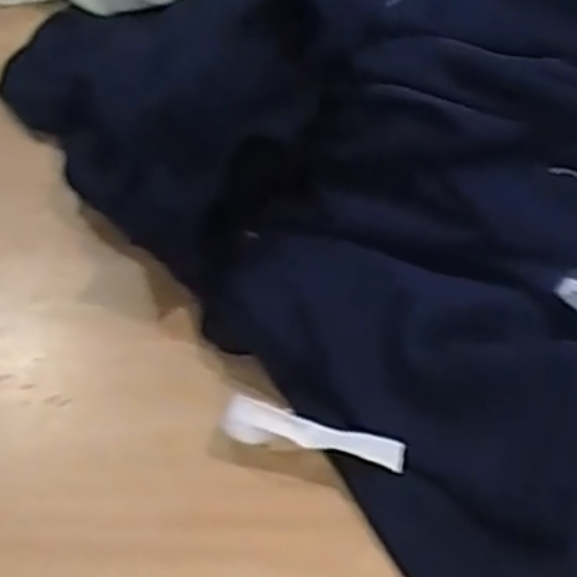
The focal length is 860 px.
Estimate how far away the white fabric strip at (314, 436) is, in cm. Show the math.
Edges: (224, 413), (403, 468)
Real size ≈ 11.1 cm
Size in pixels = √((403 − 224)² + (468 − 413)²) = 187 px
Distance from the camera = focal length × real size ÷ size in pixels = 860 × 11.1 ÷ 187 = 51.0 cm
